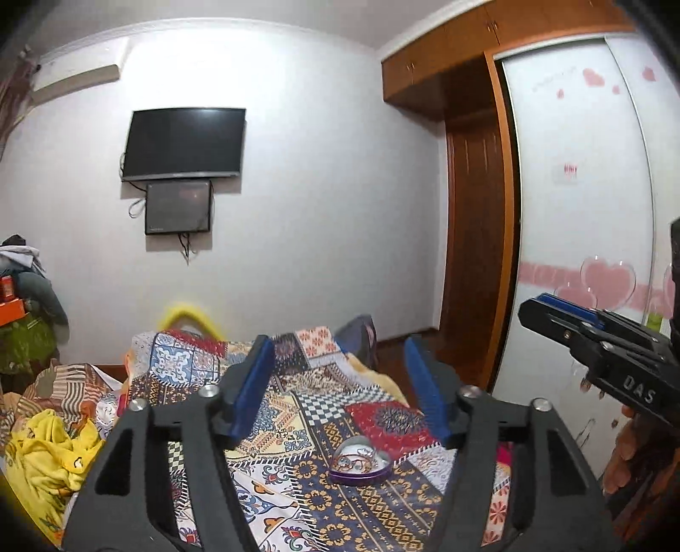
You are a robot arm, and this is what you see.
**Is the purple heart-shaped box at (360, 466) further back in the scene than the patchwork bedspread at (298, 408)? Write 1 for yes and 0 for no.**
0

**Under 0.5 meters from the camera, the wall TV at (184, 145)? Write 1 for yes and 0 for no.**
0

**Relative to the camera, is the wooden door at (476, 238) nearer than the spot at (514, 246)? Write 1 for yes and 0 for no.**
0

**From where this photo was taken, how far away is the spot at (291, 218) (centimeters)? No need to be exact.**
158 centimeters.

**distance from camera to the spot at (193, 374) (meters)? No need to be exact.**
0.62 meters.

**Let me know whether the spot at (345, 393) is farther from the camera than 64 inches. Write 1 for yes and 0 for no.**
0

